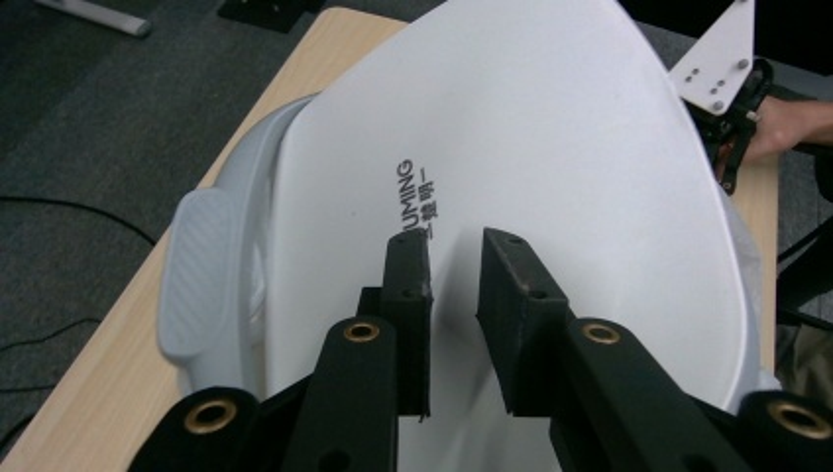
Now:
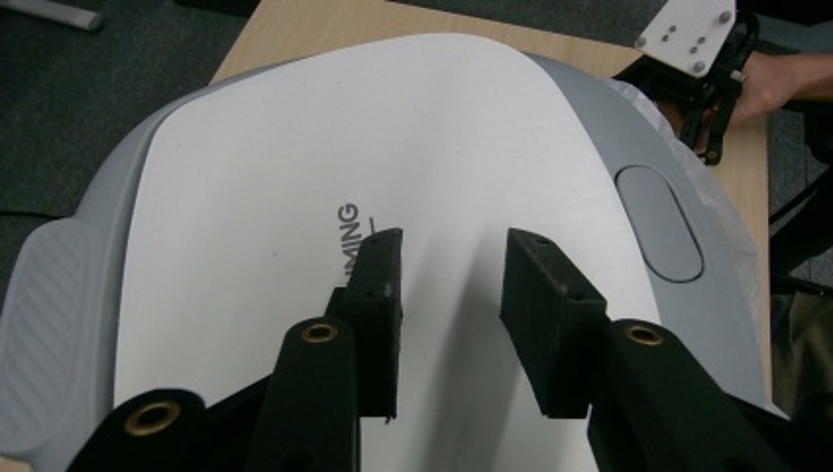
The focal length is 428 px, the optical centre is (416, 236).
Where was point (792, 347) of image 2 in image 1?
[796, 374]
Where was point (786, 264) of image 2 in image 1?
[795, 299]
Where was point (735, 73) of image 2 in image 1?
[751, 114]
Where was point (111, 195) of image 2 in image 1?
[244, 172]
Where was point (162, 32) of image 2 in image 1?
[203, 41]
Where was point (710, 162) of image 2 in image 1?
[726, 192]
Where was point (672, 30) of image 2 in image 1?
[695, 72]
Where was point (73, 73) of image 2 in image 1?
[118, 74]
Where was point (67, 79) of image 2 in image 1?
[112, 80]
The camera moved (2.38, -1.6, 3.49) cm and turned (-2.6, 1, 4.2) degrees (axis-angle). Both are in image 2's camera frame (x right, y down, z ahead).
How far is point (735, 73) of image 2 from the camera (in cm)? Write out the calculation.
Match in image 1: (751, 114)
Lens distortion: small
Corrected for the turn = (751, 114) rotated by (2.6, -1, -4.2) degrees = (734, 70)
Parallax in y = 70 - 73 = -3 px, too small to triangulate
Estimated depth: about 31.5 cm
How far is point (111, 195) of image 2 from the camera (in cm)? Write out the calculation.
Match in image 1: (244, 172)
Lens distortion: small
Corrected for the turn = (244, 172) rotated by (2.6, -1, -4.2) degrees = (229, 165)
Parallax in x = 229 - 111 = 118 px
Pixels from centre = 229 - 416 = -187 px
Depth = (focal length * move right - pixels from centre * move ahead) / parallax = (428 * 2.38 - (-187) * 3.49) / 118 = (1018.64 - (-652.63)) / 118 = 1671.27 / 118 = 14.2 cm
